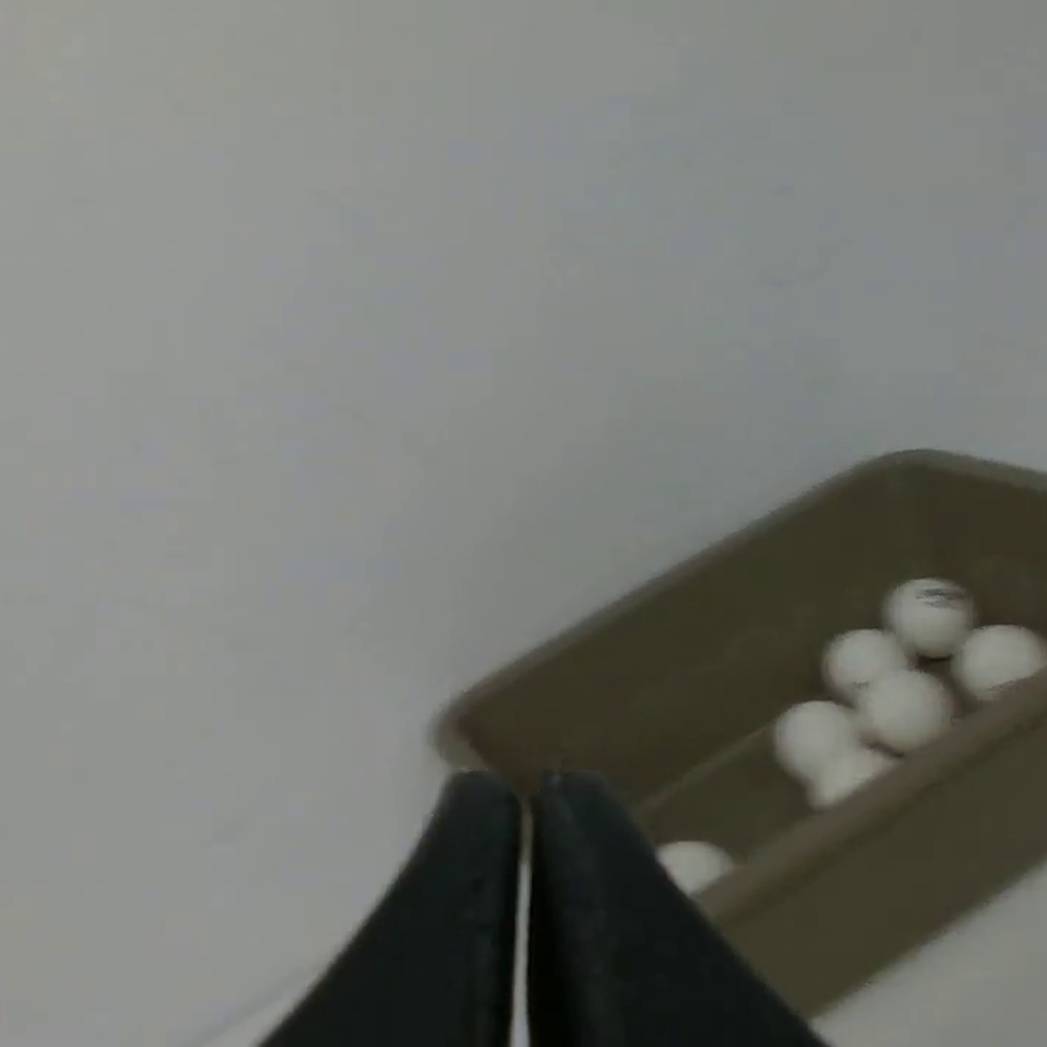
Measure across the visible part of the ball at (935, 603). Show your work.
Actual size ~ 3.8 cm
Edges: (906, 645), (951, 581)
Size in the image = sqrt((951 - 906)**2 + (645 - 581)**2) = 78 px
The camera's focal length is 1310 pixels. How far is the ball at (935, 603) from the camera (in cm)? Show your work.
Depth = focal length * actual size / size in the image = 1310 * 3.8 / 78 = 63.8 cm
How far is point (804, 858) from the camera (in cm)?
45.4
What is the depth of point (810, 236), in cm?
68.0
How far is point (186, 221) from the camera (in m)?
0.560
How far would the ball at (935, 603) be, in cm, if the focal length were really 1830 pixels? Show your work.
Depth = focal length * actual size / size in the image = 1830 * 3.8 / 78 = 89.2 cm
